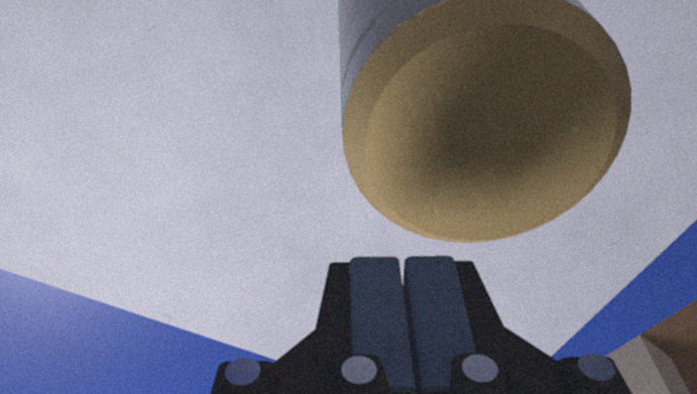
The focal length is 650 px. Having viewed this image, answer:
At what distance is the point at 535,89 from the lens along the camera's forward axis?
111 mm

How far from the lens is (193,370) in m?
0.36

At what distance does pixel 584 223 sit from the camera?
0.986 feet

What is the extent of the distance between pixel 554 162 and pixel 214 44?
16.2 centimetres

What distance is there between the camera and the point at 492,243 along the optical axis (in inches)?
12.06

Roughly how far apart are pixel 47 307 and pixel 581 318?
0.27 m

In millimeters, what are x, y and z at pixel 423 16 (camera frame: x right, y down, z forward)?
(12, -30, 107)

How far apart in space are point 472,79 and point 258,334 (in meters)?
0.26

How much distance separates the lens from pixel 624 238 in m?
0.31

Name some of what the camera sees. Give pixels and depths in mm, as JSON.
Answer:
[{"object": "can", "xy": [474, 94], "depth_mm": 112}]

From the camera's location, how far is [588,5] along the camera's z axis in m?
0.24

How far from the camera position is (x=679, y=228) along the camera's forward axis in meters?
0.30

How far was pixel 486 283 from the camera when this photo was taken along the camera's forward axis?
321mm

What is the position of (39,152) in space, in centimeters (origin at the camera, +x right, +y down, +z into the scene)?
(-13.0, -1.9, 27.1)
